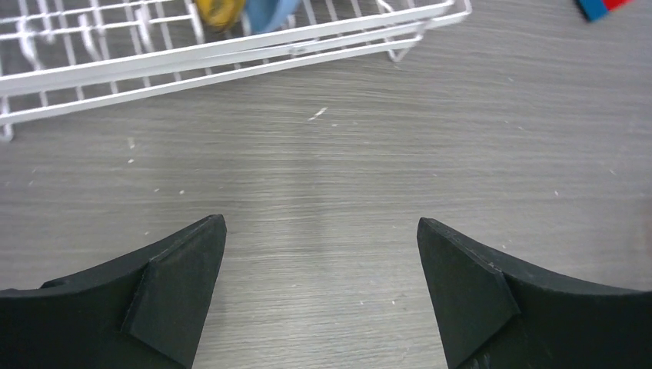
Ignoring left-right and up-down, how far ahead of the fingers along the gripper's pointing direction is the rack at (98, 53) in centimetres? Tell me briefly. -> 19.6 cm from the fingertips.
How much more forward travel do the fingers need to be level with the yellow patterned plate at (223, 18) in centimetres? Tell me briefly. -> Around 20.1 cm forward.
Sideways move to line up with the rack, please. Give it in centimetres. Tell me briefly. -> Just about 19.8 cm left.
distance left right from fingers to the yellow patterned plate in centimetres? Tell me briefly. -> Around 8.2 cm left.
